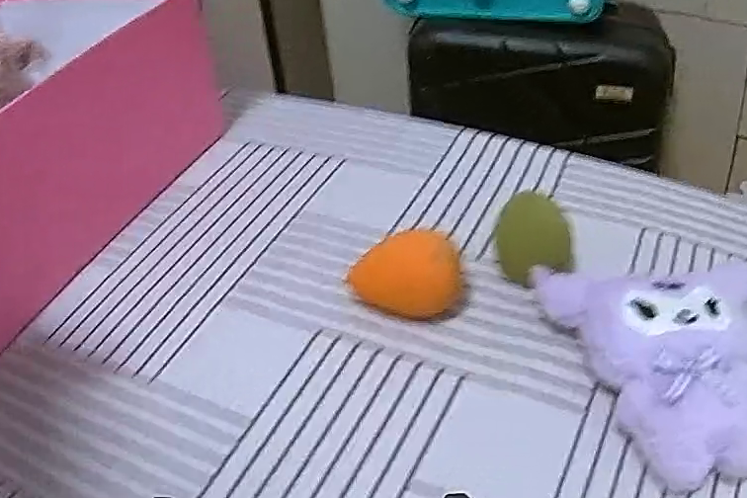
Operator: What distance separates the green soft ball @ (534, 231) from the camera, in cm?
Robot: 31.3 centimeters
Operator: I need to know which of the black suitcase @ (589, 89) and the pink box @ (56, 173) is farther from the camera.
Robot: the black suitcase
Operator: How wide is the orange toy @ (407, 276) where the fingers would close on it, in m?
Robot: 0.051 meters
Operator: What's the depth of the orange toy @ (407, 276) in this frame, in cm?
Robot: 31.4 centimeters
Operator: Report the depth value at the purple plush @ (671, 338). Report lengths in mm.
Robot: 258 millimeters
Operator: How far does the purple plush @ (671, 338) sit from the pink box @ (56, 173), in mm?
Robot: 291 millimeters
